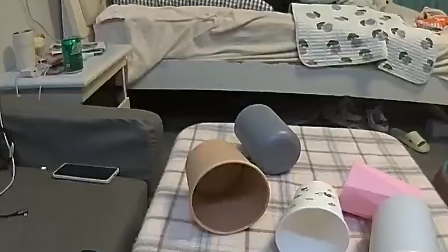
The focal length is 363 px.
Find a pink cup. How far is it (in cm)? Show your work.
Pixel: (376, 194)
Edge pixels: (369, 220), (389, 174)
Apparent size = √((389 − 369)² + (220 − 174)²) = 50 px
True size ≈ 5.9 cm
Distance from the camera = focal length × true size ÷ apparent size = 363 × 5.9 ÷ 50 = 42.8 cm
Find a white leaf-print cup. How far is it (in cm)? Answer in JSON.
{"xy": [313, 225], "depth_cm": 33.9}
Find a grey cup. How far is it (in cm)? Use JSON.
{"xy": [267, 138], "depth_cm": 48.4}
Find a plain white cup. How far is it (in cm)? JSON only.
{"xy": [401, 240], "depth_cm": 29.3}
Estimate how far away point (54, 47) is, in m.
1.248
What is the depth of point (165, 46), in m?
1.473
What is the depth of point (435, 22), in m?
1.576
